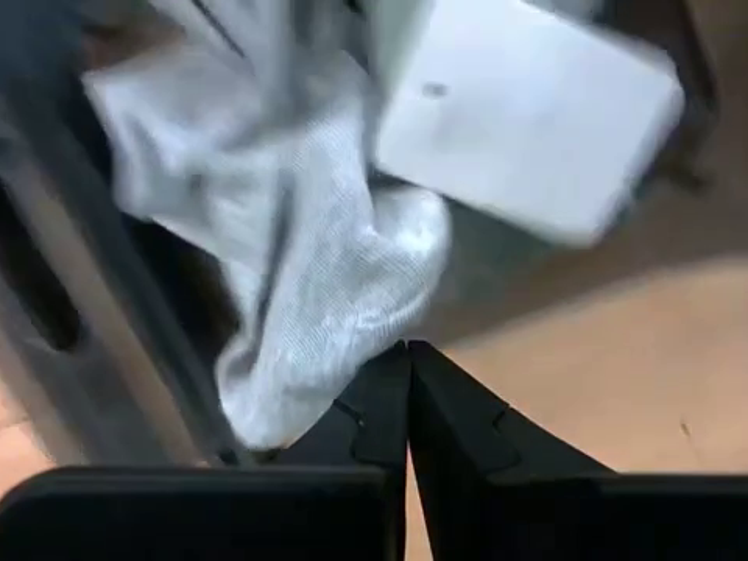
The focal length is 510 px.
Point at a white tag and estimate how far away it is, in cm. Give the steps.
Position in the image: (533, 106)
Edges: (399, 65), (649, 162)
Span in pixels = sqrt((649 - 399)^2 + (162 - 65)^2) = 268 px
Actual span ≈ 4.9 cm
Depth = focal length * actual span / span in pixels = 510 * 4.9 / 268 = 9.3 cm
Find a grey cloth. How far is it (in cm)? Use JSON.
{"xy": [236, 111], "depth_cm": 12.1}
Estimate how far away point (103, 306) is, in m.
0.185
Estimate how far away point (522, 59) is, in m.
0.085
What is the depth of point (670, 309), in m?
0.154
